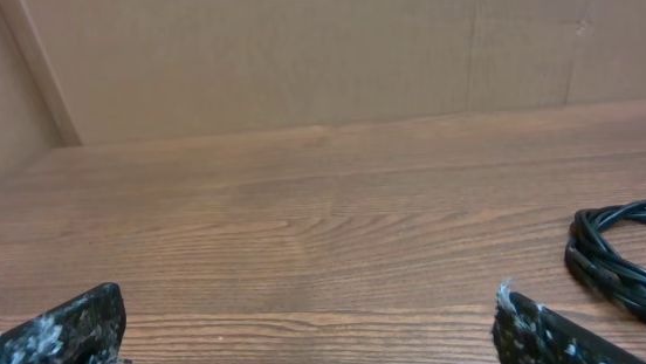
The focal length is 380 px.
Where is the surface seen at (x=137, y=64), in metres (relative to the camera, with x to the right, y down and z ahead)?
(-0.295, -0.186, 0.590)

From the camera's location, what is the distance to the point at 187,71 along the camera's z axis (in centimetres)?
59.2

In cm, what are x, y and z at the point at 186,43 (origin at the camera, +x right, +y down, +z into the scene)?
(-20.8, -21.1, 56.8)

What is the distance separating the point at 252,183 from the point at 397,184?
183mm

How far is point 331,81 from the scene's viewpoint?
588mm

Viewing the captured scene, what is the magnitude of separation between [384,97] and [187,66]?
1.026 ft

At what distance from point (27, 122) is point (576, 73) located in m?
0.89

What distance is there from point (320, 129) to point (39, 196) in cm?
42.1

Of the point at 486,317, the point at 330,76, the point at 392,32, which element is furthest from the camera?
the point at 330,76

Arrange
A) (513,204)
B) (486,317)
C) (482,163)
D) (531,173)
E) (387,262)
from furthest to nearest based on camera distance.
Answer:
(482,163) > (531,173) > (513,204) > (387,262) > (486,317)

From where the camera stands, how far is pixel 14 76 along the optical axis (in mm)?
604

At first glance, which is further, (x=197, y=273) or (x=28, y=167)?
(x=28, y=167)

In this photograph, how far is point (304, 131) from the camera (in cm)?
61.0

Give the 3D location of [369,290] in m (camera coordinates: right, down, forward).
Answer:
(0.038, 0.090, 0.316)

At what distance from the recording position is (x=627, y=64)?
552 mm

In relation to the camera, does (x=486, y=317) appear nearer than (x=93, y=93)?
Yes

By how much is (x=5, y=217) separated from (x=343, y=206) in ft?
1.47

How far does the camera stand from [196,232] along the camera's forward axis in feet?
1.35

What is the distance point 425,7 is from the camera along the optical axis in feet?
1.73

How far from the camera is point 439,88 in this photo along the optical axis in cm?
58.5

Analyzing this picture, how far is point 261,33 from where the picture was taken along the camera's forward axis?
1.823 feet

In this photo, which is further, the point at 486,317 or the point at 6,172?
the point at 6,172

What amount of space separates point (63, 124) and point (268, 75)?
38.5 centimetres
